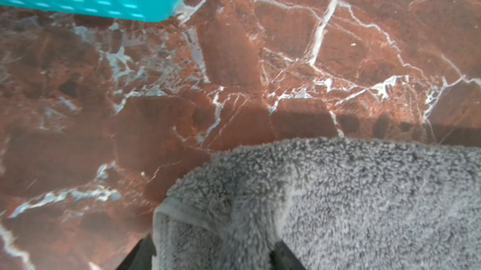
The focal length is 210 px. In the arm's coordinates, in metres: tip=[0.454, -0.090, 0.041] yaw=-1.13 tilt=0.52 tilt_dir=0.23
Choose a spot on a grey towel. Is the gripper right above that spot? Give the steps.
Grey towel: pixel (367, 220)
Going straight down, the gripper lands at: (203, 225)
Offset right in the image ≈ 0.090 m
Offset up in the image ≈ 0.005 m
Image right, in the arm's axes = (cos(yaw), sin(yaw)) = (cos(-1.13), sin(-1.13)) = (0.427, -0.904)
Image up, in the arm's axes = (-sin(yaw), cos(yaw)) = (0.904, 0.427)
Move = offset right × image right + offset up × image up = 0.090 × (0.427, -0.904) + 0.005 × (0.904, 0.427) = (0.043, -0.079) m
Target = tip + move = (0.454, -0.090) + (0.043, -0.079) = (0.497, -0.169) m
Distance to move = √(0.043² + (-0.079)²) = 0.090 m
Lined up (within 0.02 m)? 0.090 ≥ 0.02, so no
